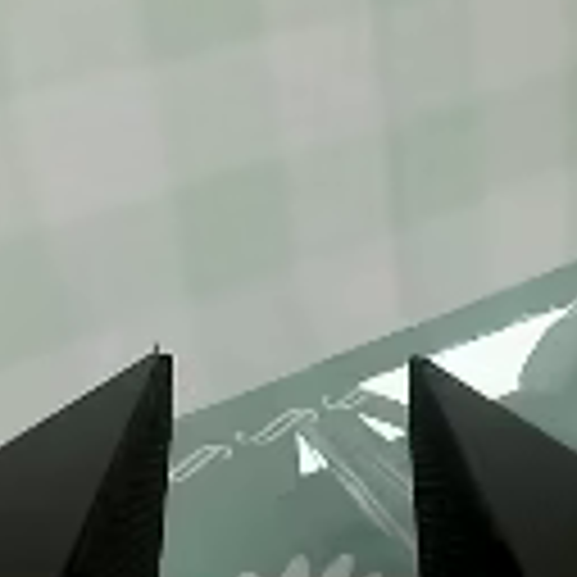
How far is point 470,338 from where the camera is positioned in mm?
416

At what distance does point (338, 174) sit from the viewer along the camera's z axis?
0.36m

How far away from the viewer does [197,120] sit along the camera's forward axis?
1.095 feet

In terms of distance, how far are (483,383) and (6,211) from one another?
20.2cm

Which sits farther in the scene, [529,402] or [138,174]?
[529,402]

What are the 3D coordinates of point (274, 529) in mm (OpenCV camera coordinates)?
(-5, 87, 402)

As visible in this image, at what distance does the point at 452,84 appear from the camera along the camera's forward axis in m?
0.37

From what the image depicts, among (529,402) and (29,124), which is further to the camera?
(529,402)

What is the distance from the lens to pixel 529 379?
43.9 cm

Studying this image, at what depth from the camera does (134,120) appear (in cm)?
32.4

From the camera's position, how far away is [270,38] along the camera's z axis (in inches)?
13.21

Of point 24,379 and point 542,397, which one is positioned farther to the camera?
point 542,397

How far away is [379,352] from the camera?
0.40 m

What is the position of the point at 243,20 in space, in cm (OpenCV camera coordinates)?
(-1.4, -8.2, 32.9)

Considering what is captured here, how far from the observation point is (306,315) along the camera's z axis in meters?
0.38

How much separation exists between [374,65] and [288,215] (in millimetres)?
57

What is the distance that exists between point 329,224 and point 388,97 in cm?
4.7

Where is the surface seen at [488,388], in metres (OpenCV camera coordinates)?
(0.078, 0.039, 0.430)

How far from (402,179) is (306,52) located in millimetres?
60

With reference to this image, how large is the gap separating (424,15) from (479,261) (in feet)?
0.32

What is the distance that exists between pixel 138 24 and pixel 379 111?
0.09m
